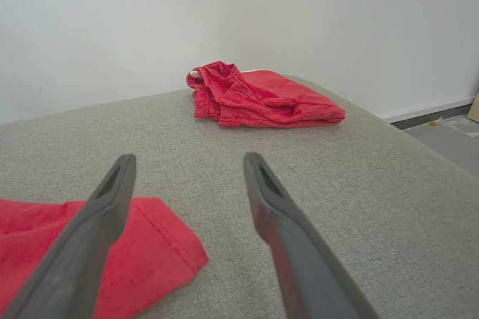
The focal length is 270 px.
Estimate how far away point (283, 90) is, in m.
0.360
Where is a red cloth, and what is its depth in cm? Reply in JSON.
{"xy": [251, 98], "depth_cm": 29.9}
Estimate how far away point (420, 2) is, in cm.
65.5
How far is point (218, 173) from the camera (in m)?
0.257
